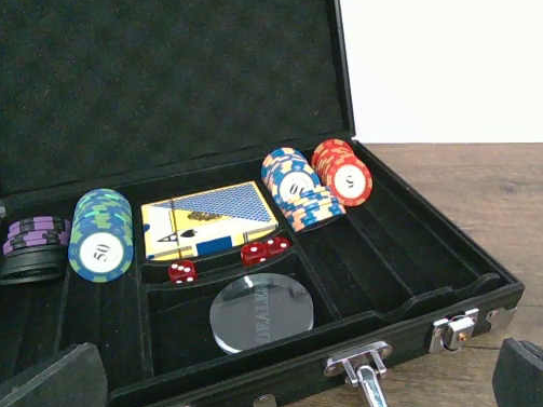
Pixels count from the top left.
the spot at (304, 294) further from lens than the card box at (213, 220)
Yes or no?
no
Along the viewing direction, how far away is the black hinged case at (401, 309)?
Its depth is about 20.9 centimetres.
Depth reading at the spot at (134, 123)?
Somewhere near 34.5 centimetres.
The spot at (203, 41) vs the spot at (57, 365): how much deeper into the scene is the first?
Around 26.5 centimetres deeper.
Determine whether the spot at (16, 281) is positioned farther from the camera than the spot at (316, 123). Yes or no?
no
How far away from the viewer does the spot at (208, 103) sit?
I'd estimate 35.6 centimetres.
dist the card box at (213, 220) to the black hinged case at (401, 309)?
About 14.9 centimetres apart.
